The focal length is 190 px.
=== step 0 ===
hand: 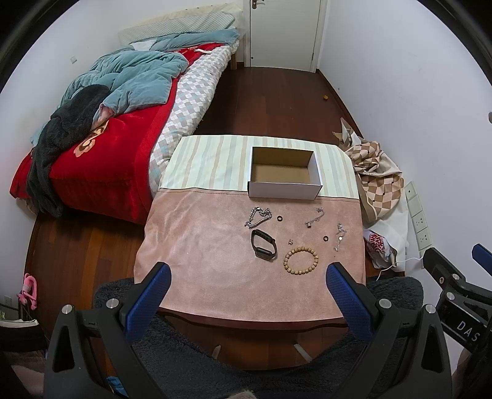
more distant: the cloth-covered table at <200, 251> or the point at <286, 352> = point at <286, 352>
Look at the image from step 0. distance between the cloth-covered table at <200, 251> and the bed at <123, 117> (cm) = 68.8
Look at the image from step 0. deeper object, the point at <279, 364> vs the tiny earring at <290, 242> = point at <279, 364>
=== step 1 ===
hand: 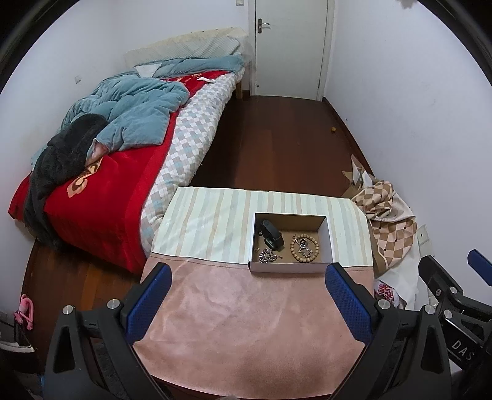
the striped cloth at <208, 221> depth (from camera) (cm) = 49.2
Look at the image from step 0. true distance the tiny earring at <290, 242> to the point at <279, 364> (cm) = 63.4
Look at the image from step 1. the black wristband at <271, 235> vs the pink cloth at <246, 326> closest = pink cloth
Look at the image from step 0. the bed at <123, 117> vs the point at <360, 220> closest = point at <360, 220>
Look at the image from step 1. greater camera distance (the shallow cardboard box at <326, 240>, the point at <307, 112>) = point at <307, 112>
